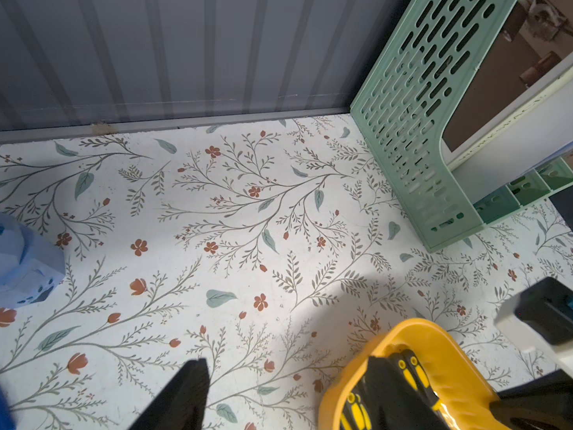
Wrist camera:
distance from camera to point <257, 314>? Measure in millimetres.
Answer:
The camera is 281 millimetres from point <257, 314>.
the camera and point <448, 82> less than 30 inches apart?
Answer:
yep
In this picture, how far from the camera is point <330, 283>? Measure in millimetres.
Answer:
About 319 millimetres from the camera.
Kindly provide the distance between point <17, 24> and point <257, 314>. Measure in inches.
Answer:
About 13.2 inches, straight-line.
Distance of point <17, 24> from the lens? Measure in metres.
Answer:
I'd say 0.235 metres.
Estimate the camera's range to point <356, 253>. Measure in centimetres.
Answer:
That's 34.6 centimetres.
